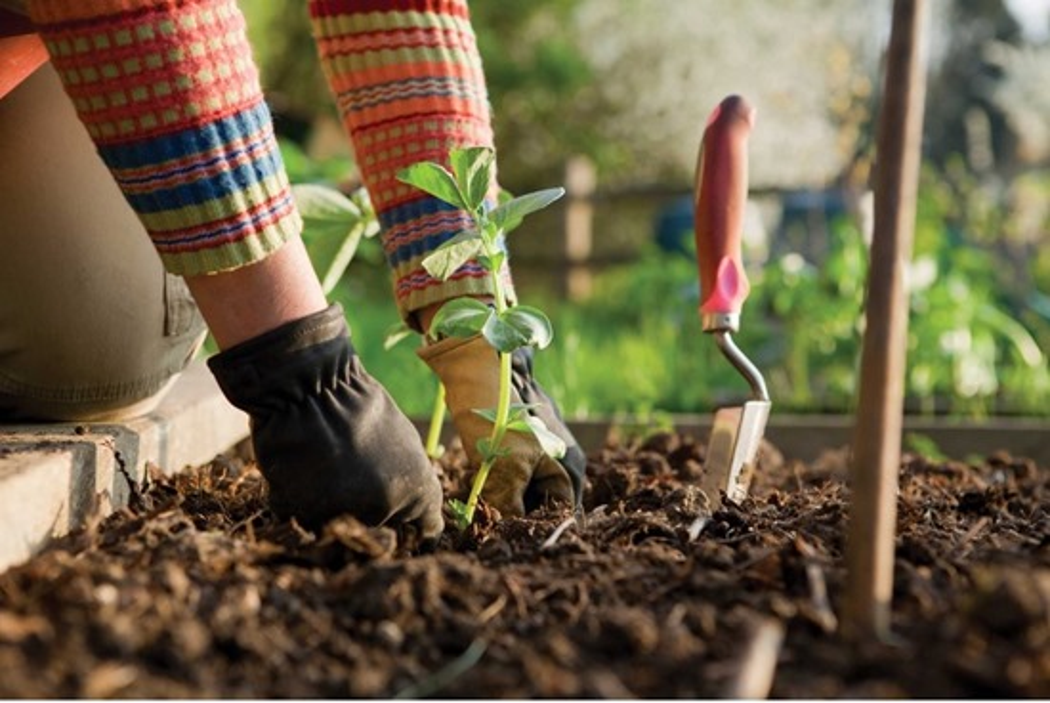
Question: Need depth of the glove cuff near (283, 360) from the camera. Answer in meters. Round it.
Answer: 1.3m.

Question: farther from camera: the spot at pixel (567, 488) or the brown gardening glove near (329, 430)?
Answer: The spot at pixel (567, 488).

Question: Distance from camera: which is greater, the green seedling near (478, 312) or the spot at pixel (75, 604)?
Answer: The green seedling near (478, 312).

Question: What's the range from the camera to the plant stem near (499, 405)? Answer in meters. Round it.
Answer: 1.4m.

